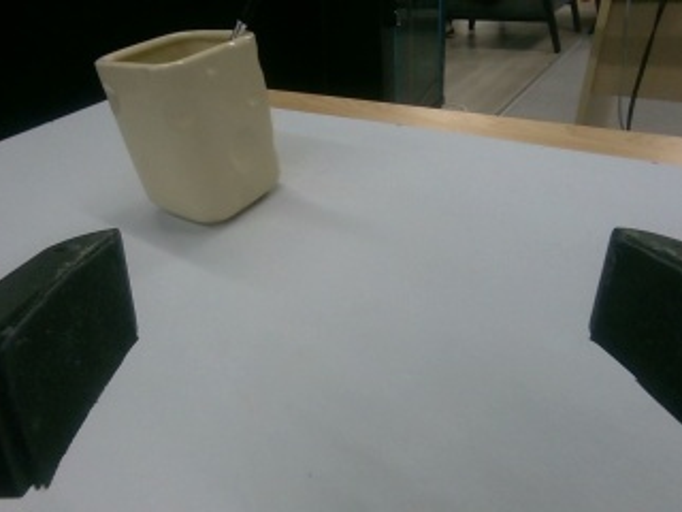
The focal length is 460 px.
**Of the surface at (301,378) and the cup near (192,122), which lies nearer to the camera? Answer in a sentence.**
That's the surface at (301,378).

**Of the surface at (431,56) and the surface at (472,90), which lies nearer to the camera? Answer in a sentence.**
That's the surface at (431,56).

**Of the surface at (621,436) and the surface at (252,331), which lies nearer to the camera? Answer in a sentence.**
That's the surface at (621,436).

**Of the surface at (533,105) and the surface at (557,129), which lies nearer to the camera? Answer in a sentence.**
That's the surface at (557,129).

